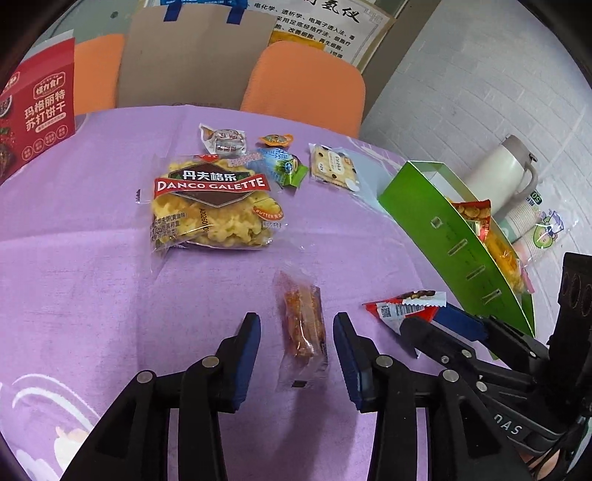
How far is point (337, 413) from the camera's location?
0.379 ft

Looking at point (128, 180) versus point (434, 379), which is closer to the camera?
point (434, 379)

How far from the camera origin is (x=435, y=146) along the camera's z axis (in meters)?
0.617

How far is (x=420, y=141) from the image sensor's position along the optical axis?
673 mm

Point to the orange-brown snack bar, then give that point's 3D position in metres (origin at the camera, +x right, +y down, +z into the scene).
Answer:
[302,326], at (0.003, 0.037, 0.125)

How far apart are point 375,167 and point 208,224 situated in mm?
309

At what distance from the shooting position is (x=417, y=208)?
9.19 inches

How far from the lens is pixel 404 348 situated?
160 millimetres

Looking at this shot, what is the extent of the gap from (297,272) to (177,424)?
0.128 meters

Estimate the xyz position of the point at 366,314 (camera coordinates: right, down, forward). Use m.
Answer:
(0.053, 0.042, 0.166)

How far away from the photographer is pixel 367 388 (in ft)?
0.219

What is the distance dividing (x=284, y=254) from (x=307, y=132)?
0.249 m

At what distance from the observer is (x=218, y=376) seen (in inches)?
2.78

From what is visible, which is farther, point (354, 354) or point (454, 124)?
point (454, 124)

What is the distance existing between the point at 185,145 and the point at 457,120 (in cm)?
79.6

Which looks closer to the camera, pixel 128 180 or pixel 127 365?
pixel 127 365

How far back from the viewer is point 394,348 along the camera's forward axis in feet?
0.515

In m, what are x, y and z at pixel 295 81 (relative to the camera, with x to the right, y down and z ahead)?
(-0.004, -0.465, 0.463)
